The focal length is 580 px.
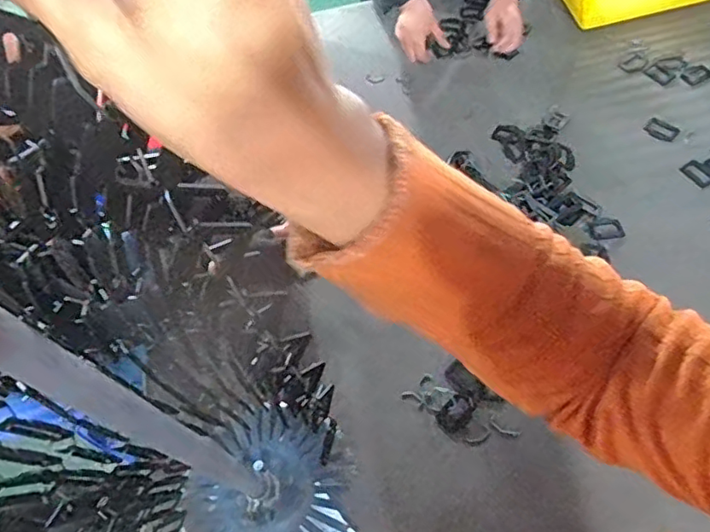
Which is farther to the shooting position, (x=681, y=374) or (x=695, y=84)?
(x=695, y=84)

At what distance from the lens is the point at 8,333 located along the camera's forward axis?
27.9 centimetres

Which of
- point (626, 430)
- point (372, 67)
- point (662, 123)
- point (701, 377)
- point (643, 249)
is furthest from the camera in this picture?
point (372, 67)

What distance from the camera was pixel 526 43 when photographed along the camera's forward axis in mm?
1094

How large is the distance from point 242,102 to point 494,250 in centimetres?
11.3

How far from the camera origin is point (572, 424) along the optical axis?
11.44 inches

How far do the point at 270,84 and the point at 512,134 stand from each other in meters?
0.913

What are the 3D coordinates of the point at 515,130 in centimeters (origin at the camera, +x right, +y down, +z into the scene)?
(28.0, -23.7, 99.7)

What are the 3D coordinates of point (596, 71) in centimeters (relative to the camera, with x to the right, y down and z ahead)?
(44.2, -35.7, 104.0)

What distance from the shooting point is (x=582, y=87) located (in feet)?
3.330

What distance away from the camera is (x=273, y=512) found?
67.9 centimetres

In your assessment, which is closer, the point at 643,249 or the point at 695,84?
the point at 643,249

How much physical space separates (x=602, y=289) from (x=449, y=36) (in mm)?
1031

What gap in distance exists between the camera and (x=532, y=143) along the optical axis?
3.219ft

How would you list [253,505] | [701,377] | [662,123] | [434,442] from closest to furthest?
[701,377] → [253,505] → [434,442] → [662,123]

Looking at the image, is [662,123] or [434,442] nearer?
[434,442]

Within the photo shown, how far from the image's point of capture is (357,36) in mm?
1240

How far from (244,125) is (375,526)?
67.4cm

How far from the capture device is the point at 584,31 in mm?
1120

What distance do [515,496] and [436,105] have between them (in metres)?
0.668

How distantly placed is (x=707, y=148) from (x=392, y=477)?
741 millimetres

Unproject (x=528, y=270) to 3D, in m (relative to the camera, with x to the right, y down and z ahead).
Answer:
(0.071, 0.002, 0.235)

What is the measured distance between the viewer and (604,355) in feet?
0.867
